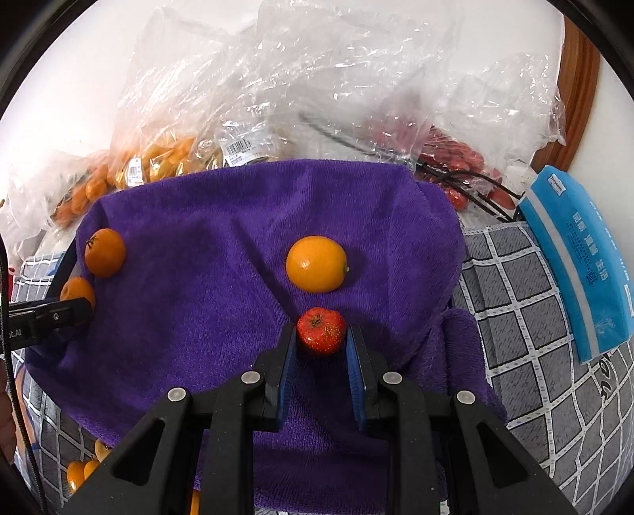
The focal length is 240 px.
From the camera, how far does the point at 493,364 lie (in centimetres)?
11.4

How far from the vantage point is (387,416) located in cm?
6.3

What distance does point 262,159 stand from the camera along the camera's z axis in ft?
0.66

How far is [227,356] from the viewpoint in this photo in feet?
0.41

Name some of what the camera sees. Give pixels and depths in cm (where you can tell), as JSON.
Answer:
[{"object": "small red fruit", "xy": [321, 331], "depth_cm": 11.0}, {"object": "blue packet", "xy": [578, 258]}, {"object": "grey checked cloth", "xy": [515, 317], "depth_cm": 12.6}, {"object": "smooth orange fruit", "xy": [316, 264], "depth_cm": 12.8}, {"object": "towel", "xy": [198, 258], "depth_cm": 16.3}]

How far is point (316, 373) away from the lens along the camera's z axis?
0.11 metres

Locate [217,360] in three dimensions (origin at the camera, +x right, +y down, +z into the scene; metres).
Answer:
(-0.059, 0.051, 0.123)

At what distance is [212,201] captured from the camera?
0.18 m

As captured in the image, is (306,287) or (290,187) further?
(290,187)

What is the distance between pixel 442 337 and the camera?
0.10 m

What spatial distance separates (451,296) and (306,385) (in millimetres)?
84

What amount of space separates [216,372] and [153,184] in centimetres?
18.2

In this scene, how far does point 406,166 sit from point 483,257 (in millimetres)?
96

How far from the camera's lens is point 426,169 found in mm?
189

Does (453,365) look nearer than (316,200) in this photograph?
Yes

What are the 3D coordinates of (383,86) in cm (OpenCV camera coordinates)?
(4.3, -12.8, 13.1)

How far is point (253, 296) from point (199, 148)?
0.514 feet

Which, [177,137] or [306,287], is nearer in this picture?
[306,287]
